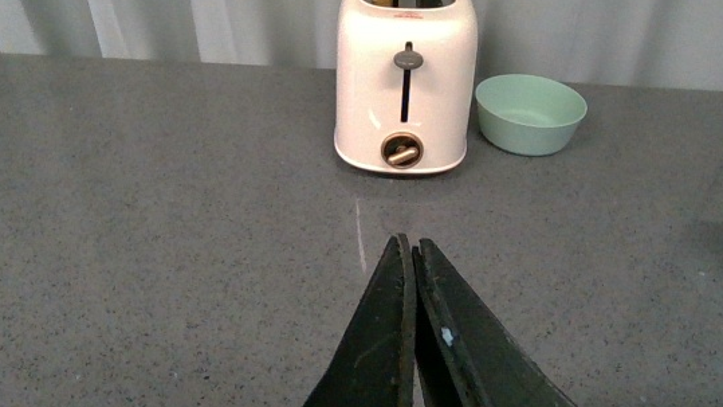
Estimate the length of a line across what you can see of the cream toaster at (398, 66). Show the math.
True span ≈ 12.3 cm
Endpoints: (336, 65), (473, 69)
Apparent span = √((473 − 336)² + (69 − 65)²) = 137 px
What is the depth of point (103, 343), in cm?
36.9
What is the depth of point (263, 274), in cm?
42.7
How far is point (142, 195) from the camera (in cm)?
51.5
